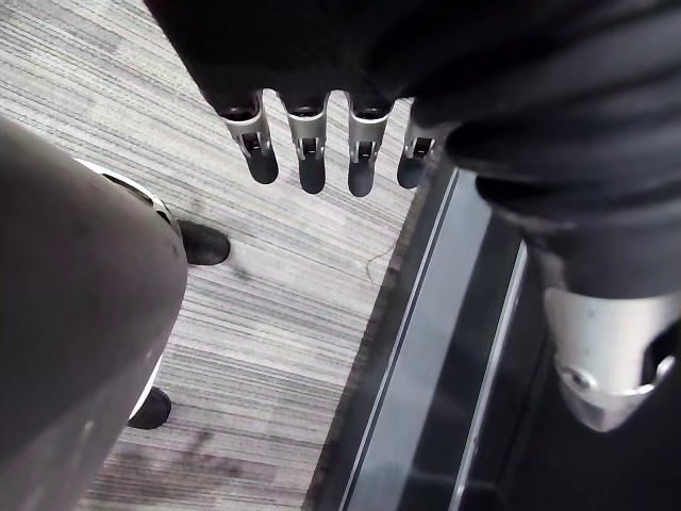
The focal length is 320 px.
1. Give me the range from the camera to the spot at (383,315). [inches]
~25.5 in
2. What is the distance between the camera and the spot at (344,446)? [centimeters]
~59.8 cm
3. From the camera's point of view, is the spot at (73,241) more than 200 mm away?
no
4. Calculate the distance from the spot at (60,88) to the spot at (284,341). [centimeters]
~50.5 cm
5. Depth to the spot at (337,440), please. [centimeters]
~63.2 cm
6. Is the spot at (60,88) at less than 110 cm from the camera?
yes
